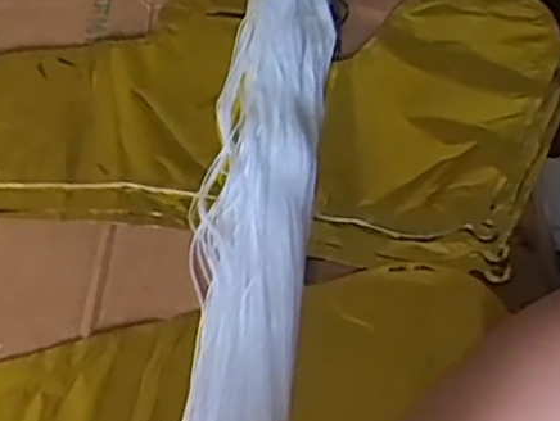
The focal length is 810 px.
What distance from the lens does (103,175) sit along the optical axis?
488 mm

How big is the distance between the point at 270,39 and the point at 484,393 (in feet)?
0.895

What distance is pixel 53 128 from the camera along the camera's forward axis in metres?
0.513

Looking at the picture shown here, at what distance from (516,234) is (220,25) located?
251 millimetres

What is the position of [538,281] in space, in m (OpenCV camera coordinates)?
(0.144, 0.039, 0.457)

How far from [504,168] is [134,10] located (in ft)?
0.926

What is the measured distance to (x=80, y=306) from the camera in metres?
0.445

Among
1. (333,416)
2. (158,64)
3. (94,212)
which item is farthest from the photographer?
(158,64)

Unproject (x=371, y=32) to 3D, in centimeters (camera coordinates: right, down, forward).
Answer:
(6.5, -12.5, 57.0)

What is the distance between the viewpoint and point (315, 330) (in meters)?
0.443

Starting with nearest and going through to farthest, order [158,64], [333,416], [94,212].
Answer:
[333,416], [94,212], [158,64]

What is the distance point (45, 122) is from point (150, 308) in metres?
0.155

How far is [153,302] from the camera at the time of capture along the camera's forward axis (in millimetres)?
445

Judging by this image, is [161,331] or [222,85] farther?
[222,85]

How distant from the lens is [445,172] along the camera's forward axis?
0.496m

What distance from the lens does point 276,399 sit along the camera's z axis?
0.390 m

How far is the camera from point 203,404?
0.396 m

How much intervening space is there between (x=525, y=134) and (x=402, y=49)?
3.95 inches

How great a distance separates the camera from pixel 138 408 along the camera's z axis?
0.408 meters

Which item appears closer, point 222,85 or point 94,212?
point 94,212

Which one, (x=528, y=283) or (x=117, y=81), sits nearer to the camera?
(x=528, y=283)

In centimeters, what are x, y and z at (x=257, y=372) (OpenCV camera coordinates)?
(-1.1, 7.9, 39.7)

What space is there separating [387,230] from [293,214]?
0.060m
